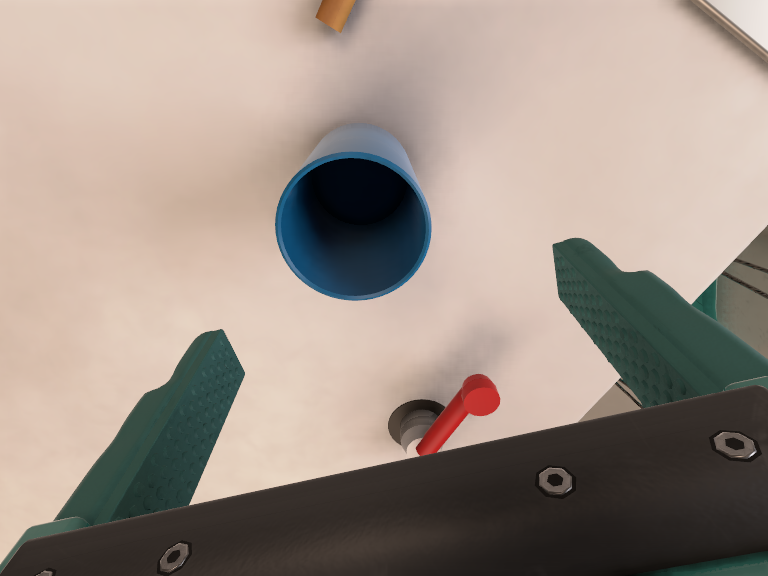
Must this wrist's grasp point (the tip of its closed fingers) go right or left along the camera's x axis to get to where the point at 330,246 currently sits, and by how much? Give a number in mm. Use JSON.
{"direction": "left", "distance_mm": 32}

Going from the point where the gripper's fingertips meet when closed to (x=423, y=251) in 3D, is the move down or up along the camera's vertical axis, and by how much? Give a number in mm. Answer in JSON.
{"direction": "up", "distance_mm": 25}

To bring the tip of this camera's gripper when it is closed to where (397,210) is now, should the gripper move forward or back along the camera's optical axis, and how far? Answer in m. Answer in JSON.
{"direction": "forward", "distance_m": 0.140}

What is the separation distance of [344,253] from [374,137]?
6.5 centimetres

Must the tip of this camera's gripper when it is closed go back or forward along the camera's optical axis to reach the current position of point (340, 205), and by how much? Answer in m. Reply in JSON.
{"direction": "forward", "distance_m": 0.144}

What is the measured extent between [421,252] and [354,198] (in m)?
0.107

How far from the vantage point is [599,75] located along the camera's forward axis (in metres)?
0.273

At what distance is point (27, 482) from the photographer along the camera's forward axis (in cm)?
41.3

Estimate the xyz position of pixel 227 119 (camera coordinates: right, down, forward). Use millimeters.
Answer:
(-96, -104, 280)

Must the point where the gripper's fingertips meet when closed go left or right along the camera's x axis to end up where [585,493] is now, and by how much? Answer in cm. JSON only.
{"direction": "right", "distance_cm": 2.2}

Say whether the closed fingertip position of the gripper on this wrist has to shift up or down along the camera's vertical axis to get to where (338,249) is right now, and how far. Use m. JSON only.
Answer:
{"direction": "up", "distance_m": 0.030}

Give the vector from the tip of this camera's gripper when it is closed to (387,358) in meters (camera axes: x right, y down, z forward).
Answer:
(0.001, 0.048, 0.209)

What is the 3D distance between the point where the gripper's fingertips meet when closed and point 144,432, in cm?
7.8

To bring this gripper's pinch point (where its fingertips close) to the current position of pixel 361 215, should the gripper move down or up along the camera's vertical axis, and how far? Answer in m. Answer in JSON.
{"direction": "up", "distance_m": 0.056}

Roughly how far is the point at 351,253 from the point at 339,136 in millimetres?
63

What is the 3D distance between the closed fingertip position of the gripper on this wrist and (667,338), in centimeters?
8.3

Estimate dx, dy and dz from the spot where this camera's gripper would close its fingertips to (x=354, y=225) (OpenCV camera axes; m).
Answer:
(-0.021, -0.050, 0.148)

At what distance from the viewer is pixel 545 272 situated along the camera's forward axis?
33.1 centimetres

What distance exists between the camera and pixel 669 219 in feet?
1.032

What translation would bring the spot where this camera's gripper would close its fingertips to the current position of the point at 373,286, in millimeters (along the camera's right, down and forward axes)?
(-7, -9, 66)
